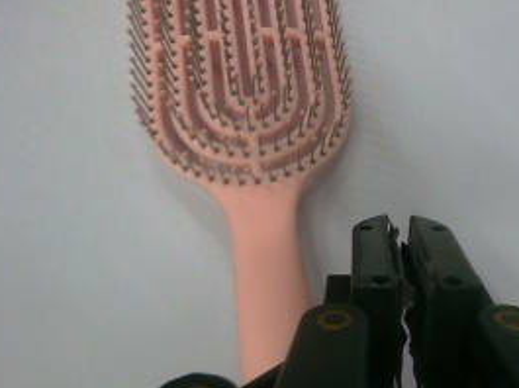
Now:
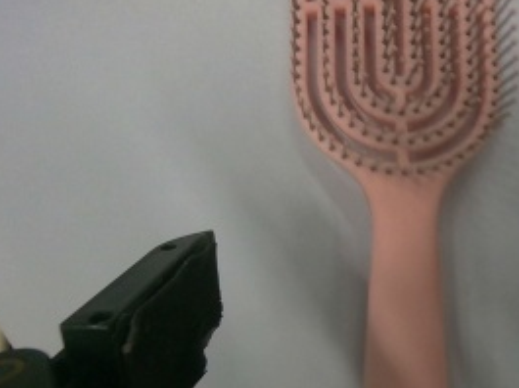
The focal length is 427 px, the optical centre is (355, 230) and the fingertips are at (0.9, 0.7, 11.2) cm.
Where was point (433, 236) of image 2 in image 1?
[294, 238]
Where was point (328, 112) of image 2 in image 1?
[180, 137]
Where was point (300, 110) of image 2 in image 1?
[154, 139]
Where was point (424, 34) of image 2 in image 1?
[267, 59]
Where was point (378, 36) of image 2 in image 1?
[225, 65]
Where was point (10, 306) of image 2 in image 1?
out of view
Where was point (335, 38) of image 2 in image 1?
[184, 71]
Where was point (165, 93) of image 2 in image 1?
[13, 139]
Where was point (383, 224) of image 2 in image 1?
[241, 232]
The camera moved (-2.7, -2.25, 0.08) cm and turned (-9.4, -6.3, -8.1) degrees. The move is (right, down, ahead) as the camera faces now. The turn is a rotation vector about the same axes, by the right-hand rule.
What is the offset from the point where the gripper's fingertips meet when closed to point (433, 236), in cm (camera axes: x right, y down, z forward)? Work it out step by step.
Match in image 1: (294, 238)
Lens distortion: small
Corrected for the turn = (294, 238) rotated by (9.4, 6.3, 8.1) degrees = (345, 163)
Disparity in x = 345 - 433 = -88 px
Pixels from centre = 345 - 355 = -10 px
Depth = (focal length * move right - pixels from centre * move ahead) / disparity = (427 * (-2.7) - (-10) * 0.08) / (-88) = (-1152.9 - (-0.8)) / (-88) = -1152.1 / (-88) = 13.1 cm
Right of the camera = (x - centre x) * depth / focal length = (433 - 355) * 13.1 / 427 = 2.4 cm
Down from the camera = (y - centre y) * depth / focal length = (236 - 230) * 13.1 / 427 = 0.2 cm
Offset = (right, down, depth) - fingertips = (2.4, 0.2, 13.1) - (0.9, 0.7, 11.2) = (1.5, -0.5, 1.9) cm
Would closing now pinch that exact spot? no
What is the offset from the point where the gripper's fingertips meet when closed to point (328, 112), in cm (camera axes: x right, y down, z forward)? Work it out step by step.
Match in image 1: (180, 137)
Lens distortion: small
Corrected for the turn = (180, 137) rotated by (9.4, 6.3, 8.1) degrees = (245, 44)
Disparity in x = 245 - 328 = -83 px
Pixels from centre = 245 - 355 = -110 px
Depth = (focal length * move right - pixels from centre * move ahead) / disparity = (427 * (-2.7) - (-110) * 0.08) / (-83) = (-1152.9 - (-8.8)) / (-83) = -1144.1 / (-83) = 13.8 cm
Right of the camera = (x - centre x) * depth / focal length = (328 - 355) * 13.8 / 427 = -0.9 cm
Down from the camera = (y - centre y) * depth / focal length = (112 - 230) * 13.8 / 427 = -3.8 cm
Offset = (right, down, depth) - fingertips = (-0.9, -3.8, 13.8) - (0.9, 0.7, 11.2) = (-1.8, -4.5, 2.6) cm
Would closing now pinch that exact spot? no
